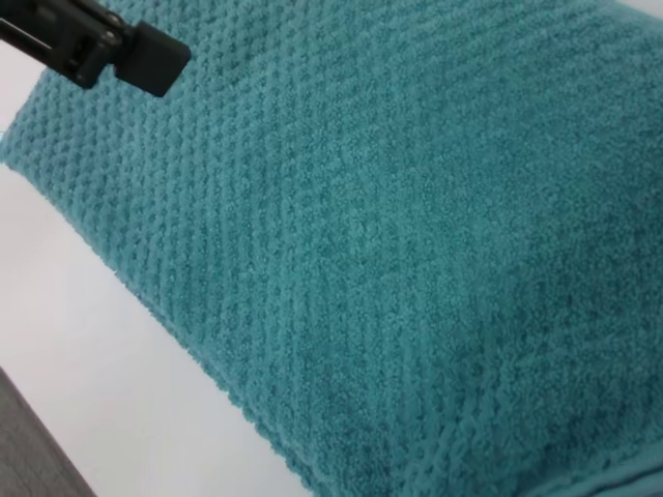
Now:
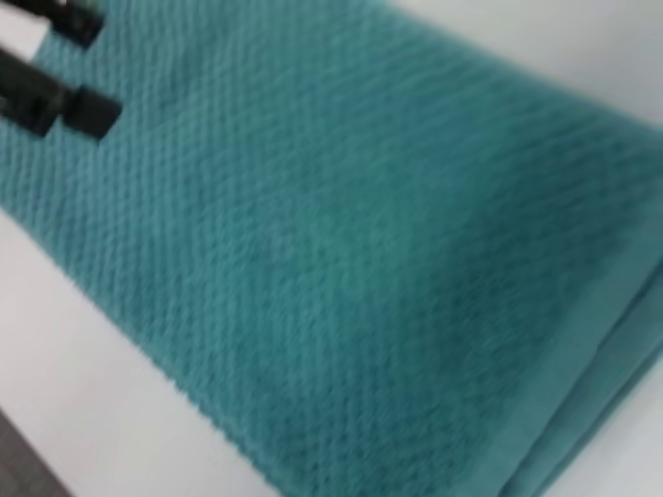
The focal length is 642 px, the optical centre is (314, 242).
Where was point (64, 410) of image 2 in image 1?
[98, 417]
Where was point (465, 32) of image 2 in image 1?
out of view
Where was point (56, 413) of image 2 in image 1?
[89, 420]
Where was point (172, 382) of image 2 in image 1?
[226, 393]
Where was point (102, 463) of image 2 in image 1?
[138, 481]
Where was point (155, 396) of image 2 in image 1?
[202, 408]
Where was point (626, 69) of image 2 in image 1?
out of view
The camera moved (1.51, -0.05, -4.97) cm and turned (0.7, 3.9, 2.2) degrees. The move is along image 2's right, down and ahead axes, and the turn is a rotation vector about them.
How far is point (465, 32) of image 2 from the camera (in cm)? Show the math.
In image 1: out of view, so can't triangulate
Depth by eye ≈ 26.2 cm
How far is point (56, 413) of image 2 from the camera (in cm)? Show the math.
In image 1: (89, 420)
Lens distortion: small
Without the rotation = (89, 420) rotated by (-0.7, -3.9, -2.2) degrees = (45, 443)
Parallax in y = 443 − 413 = 30 px
Pixels from centre = 443 − 242 = 201 px
Depth = (focal length × move down − pixels from centre × move ahead) / parallax = (642 × (-0.05) − 201 × (-4.97)) / 30 = (-32.1 − (-998.97)) / 30 = 966.87 / 30 = 32.2 cm
